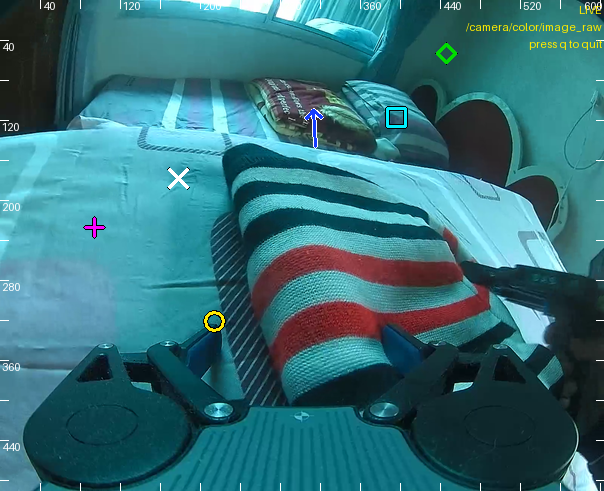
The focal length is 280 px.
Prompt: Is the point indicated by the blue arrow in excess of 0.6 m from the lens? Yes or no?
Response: Yes

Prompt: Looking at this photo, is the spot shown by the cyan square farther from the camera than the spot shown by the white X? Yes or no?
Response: Yes

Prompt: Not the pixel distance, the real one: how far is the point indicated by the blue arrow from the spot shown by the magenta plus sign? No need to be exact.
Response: Approximately 1.10 m.

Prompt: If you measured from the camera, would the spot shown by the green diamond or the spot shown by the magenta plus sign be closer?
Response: The spot shown by the magenta plus sign is the nearer one.

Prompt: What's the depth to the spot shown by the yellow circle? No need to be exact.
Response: It's about 0.16 m away.

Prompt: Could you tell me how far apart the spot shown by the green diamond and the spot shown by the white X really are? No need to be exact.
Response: It's about 2.14 m.

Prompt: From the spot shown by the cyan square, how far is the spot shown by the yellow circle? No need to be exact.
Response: Approximately 1.39 m.

